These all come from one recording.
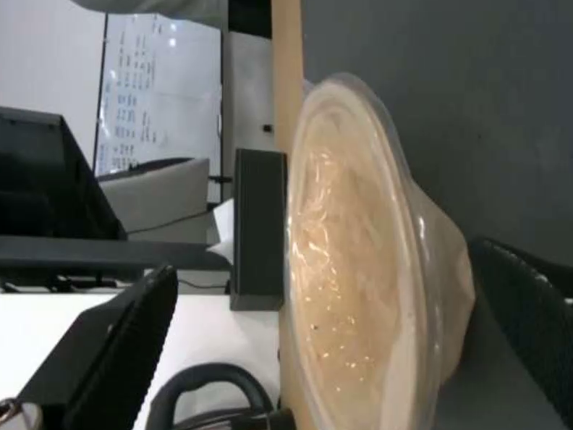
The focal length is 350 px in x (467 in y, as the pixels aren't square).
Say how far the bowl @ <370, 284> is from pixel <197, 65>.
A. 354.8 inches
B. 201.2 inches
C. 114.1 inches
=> C. 114.1 inches
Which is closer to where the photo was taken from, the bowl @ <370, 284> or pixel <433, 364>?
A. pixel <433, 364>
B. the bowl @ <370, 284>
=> A. pixel <433, 364>
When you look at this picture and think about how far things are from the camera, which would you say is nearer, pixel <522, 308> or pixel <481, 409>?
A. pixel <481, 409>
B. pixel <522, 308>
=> B. pixel <522, 308>
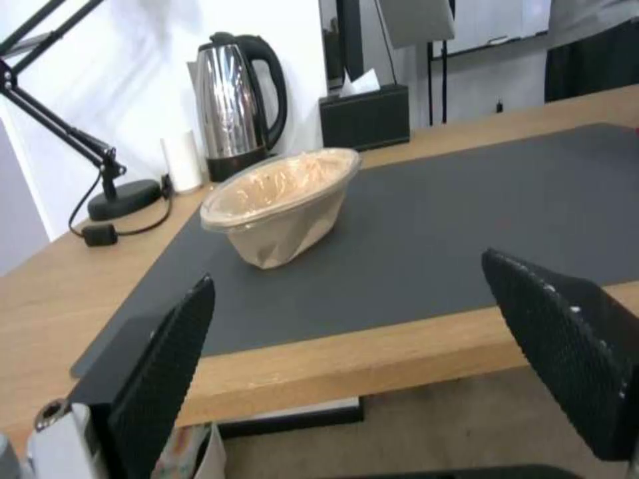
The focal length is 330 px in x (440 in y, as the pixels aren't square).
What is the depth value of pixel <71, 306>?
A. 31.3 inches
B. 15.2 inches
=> B. 15.2 inches
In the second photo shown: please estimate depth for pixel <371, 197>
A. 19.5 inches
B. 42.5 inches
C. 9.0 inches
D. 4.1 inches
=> A. 19.5 inches
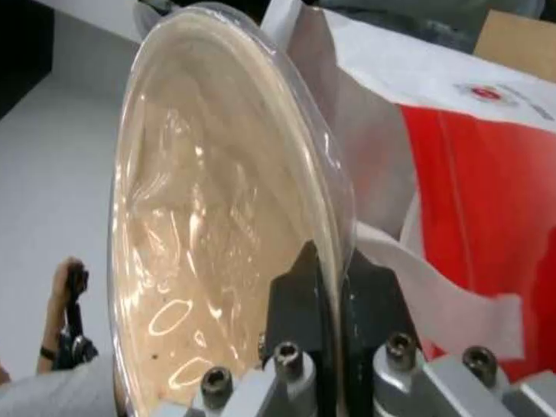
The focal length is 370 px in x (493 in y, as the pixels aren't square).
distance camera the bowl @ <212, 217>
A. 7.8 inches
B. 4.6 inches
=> A. 7.8 inches
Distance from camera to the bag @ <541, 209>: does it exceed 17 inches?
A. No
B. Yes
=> A. No
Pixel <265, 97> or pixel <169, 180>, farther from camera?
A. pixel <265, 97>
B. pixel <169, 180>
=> B. pixel <169, 180>
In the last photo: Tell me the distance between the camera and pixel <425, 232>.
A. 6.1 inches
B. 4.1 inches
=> A. 6.1 inches
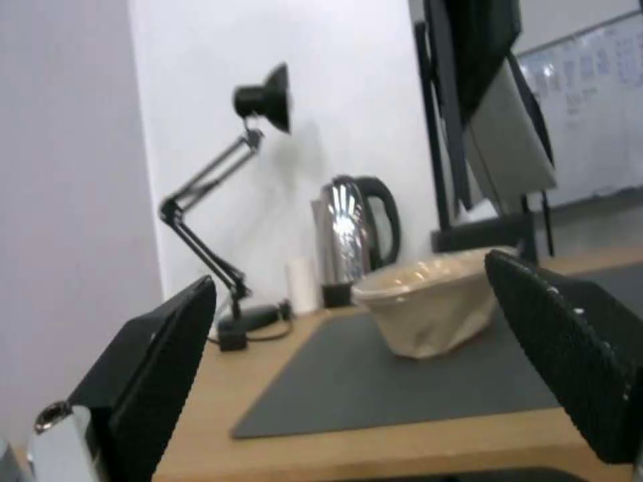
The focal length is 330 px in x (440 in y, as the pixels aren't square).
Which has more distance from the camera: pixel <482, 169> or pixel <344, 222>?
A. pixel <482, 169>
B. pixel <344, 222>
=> A. pixel <482, 169>
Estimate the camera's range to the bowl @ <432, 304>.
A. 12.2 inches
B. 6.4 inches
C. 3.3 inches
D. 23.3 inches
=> A. 12.2 inches
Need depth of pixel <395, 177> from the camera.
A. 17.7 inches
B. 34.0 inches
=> B. 34.0 inches
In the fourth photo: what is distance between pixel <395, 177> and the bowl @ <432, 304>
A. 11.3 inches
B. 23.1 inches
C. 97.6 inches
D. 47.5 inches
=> B. 23.1 inches
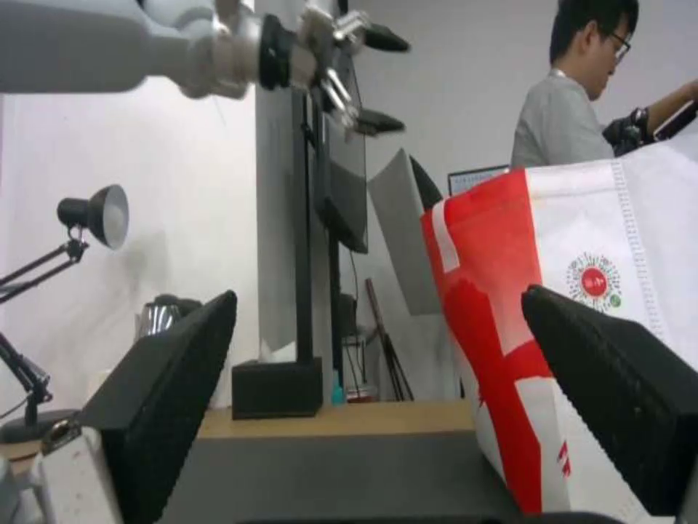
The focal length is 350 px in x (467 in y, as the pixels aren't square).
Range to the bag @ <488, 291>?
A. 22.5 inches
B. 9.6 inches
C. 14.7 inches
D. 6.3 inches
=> C. 14.7 inches
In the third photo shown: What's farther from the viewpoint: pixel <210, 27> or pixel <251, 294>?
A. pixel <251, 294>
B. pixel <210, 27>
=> A. pixel <251, 294>
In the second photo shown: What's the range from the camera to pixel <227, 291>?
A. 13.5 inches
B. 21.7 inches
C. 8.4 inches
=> A. 13.5 inches
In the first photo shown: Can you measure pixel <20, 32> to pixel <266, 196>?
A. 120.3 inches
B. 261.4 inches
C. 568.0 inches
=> A. 120.3 inches
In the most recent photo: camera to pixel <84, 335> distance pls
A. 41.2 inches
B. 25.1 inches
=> A. 41.2 inches
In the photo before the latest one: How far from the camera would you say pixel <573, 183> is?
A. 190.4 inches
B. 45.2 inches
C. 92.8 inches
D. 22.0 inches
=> C. 92.8 inches
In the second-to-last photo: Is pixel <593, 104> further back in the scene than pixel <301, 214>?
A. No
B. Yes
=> B. Yes
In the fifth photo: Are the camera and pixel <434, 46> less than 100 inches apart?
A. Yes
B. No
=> B. No
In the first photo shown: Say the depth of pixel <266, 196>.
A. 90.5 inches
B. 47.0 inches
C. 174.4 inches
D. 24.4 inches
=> D. 24.4 inches
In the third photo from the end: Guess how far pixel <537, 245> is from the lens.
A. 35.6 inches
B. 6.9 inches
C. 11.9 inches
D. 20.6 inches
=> B. 6.9 inches
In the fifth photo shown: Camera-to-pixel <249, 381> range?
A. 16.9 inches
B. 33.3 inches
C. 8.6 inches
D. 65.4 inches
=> B. 33.3 inches
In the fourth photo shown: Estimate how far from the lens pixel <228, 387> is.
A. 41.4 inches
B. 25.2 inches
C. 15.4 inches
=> C. 15.4 inches
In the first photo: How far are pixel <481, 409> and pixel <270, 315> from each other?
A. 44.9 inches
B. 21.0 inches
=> B. 21.0 inches
